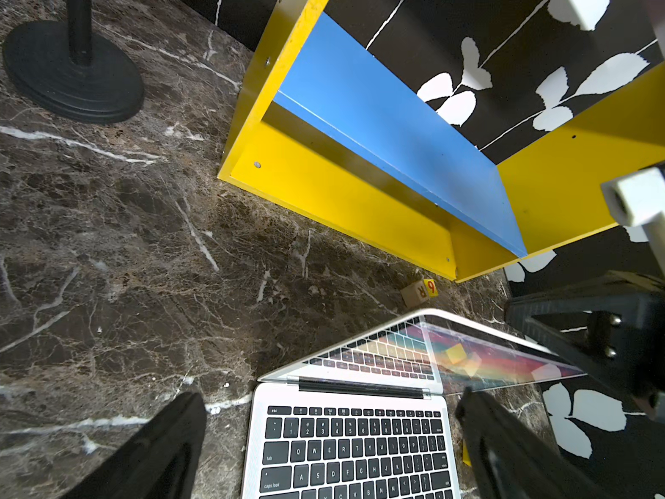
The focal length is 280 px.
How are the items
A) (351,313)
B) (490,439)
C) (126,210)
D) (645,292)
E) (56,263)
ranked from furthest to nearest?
(351,313) > (126,210) > (56,263) > (645,292) > (490,439)

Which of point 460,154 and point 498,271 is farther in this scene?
point 498,271

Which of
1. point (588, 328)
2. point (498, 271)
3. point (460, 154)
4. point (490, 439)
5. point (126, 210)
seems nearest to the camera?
point (490, 439)

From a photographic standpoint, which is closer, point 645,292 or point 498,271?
point 645,292

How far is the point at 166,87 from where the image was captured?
35.1 cm

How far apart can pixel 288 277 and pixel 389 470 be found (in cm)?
23.9

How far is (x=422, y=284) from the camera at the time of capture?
47.1 cm

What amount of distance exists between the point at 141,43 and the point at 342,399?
476 millimetres

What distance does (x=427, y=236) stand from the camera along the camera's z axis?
0.578 metres

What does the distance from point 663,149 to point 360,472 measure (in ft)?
1.832

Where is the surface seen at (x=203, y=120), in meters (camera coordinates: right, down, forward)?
(-0.167, -0.157, 0.366)

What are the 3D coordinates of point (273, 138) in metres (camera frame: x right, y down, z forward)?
(-0.087, -0.153, 0.415)

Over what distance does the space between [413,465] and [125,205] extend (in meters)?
0.423

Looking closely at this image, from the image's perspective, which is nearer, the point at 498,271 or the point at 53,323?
the point at 53,323

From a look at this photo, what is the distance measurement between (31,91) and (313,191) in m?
0.304

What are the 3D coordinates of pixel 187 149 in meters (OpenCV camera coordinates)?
(-0.173, -0.112, 0.337)

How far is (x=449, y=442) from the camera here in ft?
1.331

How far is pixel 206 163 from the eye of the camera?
34.6cm

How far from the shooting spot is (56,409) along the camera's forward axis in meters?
0.202

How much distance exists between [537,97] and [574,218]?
281 mm

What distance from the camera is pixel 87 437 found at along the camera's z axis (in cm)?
20.6

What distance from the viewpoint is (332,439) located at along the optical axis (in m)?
0.306

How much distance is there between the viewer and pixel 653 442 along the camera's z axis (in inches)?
21.91
